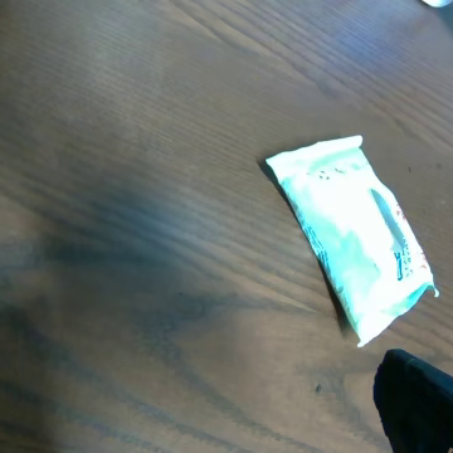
**How wide do my fingers need to spread to hold the white wipes pack at (349, 214)?
a. 6.0cm
b. 12.7cm
c. 57.8cm
d. 27.1cm**
a. 6.0cm

**The white wipes pack at (349, 214) — how long is it?
a. 11.9cm
b. 7.9cm**
a. 11.9cm

**how far away is the white wipes pack at (349, 214) from the camera in this shot
a. 24.6cm
b. 16.4cm**
a. 24.6cm

